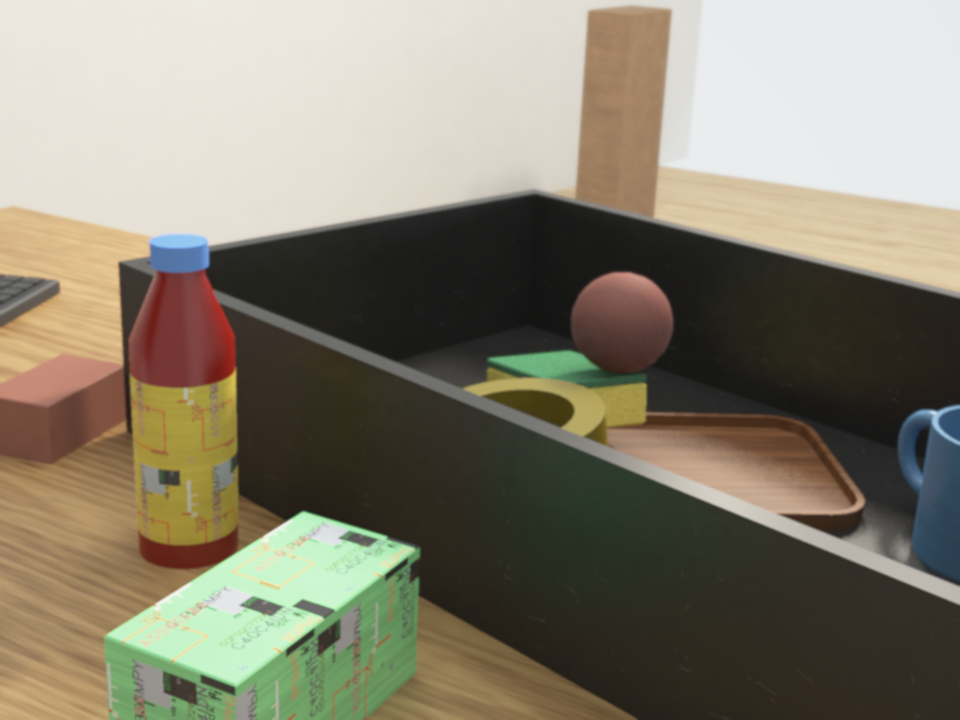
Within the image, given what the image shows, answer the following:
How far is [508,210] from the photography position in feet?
3.614

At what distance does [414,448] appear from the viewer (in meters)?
0.688

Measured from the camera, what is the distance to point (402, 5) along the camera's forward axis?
13.745ft

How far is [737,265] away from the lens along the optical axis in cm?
98.9

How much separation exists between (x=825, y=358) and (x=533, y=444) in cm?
39.8

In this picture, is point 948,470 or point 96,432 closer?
point 948,470

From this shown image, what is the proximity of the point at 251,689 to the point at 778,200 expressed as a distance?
4.854m

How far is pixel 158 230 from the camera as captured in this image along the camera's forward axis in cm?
362.3

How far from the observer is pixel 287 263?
3.118 feet

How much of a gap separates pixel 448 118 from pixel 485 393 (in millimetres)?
3778

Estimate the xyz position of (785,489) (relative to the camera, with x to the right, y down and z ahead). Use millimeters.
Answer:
(195, 83, 847)

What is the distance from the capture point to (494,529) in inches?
25.83

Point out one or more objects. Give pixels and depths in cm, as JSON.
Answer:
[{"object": "box", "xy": [275, 632], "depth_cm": 54.0}, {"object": "ball", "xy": [622, 323], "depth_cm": 84.5}]

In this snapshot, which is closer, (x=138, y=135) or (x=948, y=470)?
(x=948, y=470)

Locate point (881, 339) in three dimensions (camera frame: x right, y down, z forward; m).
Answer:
(0.277, -0.014, 0.916)

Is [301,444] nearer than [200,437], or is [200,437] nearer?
[200,437]

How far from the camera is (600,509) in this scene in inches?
23.68

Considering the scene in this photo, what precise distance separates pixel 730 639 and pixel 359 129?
3.733 m
